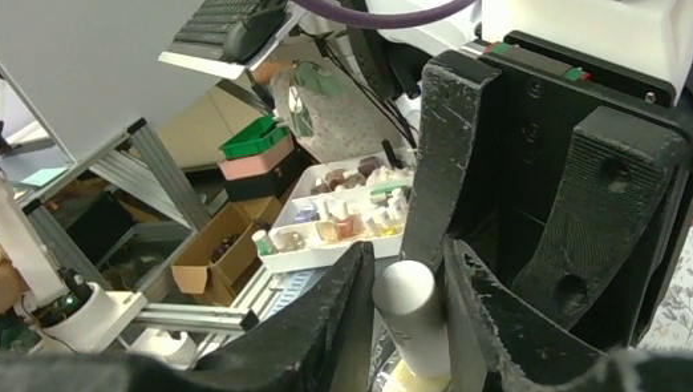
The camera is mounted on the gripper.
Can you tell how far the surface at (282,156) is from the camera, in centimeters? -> about 250.3 centimeters
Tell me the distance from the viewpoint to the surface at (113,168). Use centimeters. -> about 247.6 centimeters
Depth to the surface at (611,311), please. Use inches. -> about 6.1 inches
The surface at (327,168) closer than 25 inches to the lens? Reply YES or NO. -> NO
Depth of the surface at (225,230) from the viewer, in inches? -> about 98.2 inches
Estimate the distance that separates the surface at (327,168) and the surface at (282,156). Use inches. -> about 54.8 inches
